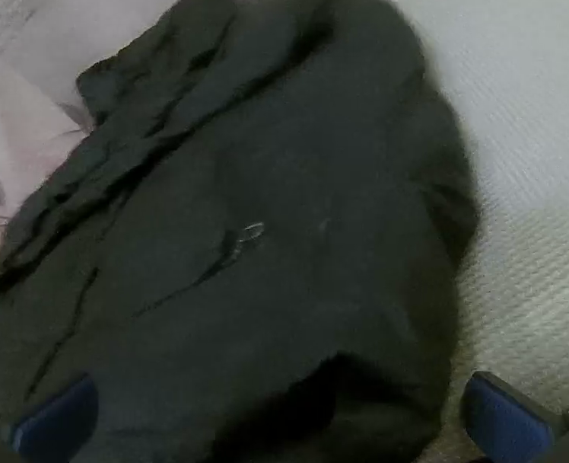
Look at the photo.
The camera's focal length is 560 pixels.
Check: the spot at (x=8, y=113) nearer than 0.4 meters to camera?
no
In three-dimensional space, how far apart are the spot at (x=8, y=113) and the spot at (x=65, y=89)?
0.127 meters
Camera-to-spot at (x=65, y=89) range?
0.740 meters
